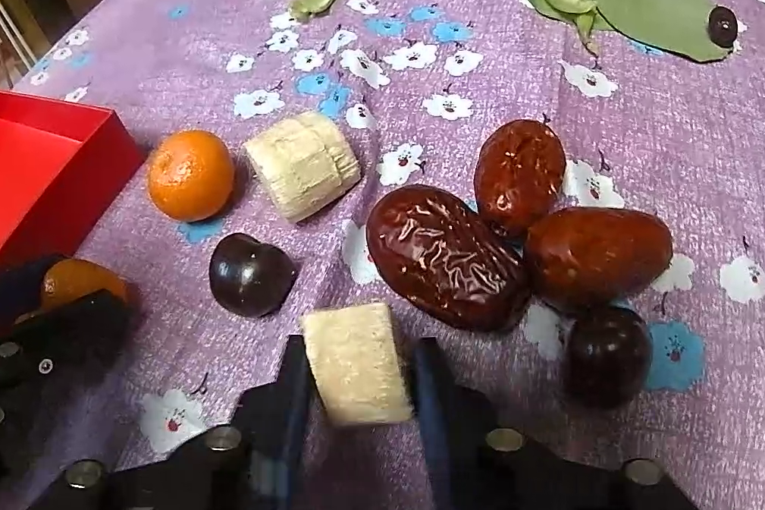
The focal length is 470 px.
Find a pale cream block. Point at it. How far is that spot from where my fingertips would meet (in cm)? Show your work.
Where the fingertips would meet: pixel (360, 356), depth ≈ 12.9 cm
Pale cream block: pixel (357, 363), depth ≈ 10.7 cm
Forward = object depth - fingertip depth = 10.7 - 12.9 = -2.2 cm
Right of the fingertips ≈ -0.1 cm
Down from the fingertips ≈ -0.5 cm
Distance = sqrt(forward^2 + right^2 + down^2) = sqrt((-2.2)^2 + (-0.1)^2 + (-0.5)^2) = 2.3 cm
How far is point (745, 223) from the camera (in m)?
0.125
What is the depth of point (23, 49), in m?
1.601
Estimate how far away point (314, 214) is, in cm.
17.1
